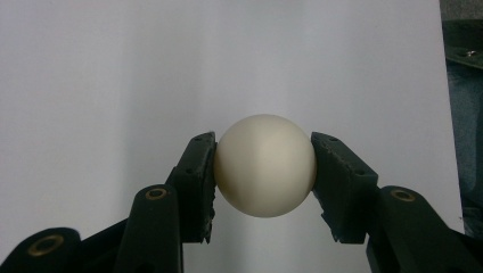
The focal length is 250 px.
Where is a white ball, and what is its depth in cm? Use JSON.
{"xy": [263, 167], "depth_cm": 7.1}
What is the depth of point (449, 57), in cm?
28.7
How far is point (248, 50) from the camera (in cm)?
21.9
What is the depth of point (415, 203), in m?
0.063
